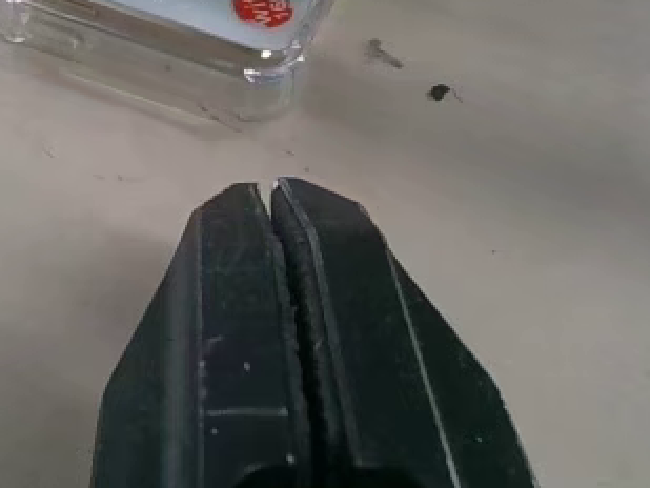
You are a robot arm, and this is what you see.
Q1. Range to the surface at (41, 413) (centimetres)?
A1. It's roughly 10.0 centimetres from the lens.

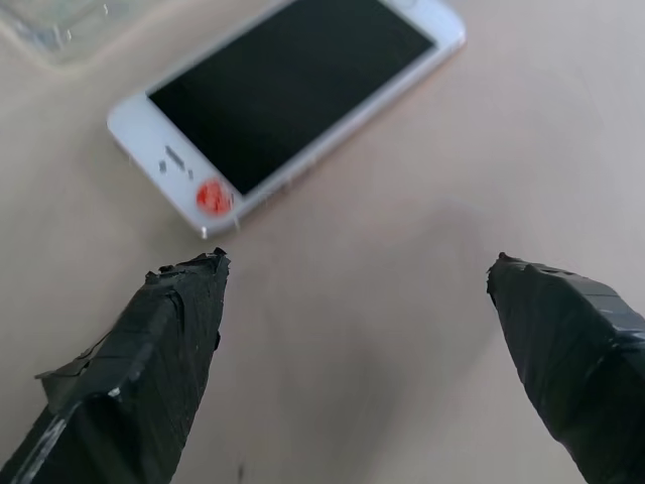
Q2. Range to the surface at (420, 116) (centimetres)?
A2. It's roughly 13.0 centimetres from the lens.

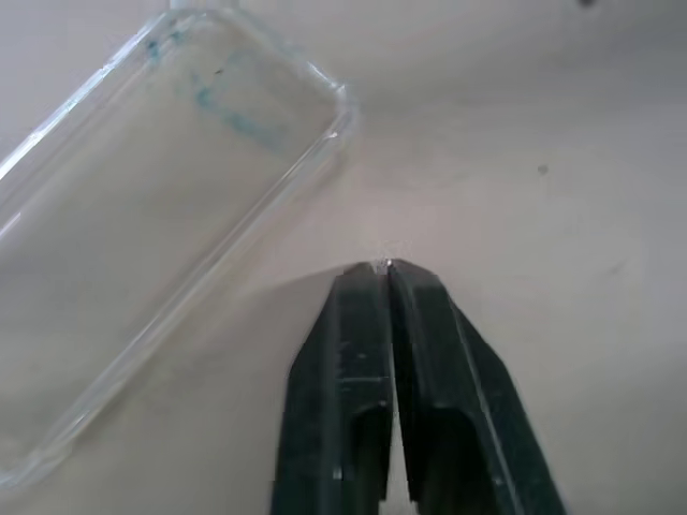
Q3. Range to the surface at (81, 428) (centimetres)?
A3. It's roughly 9.3 centimetres from the lens.

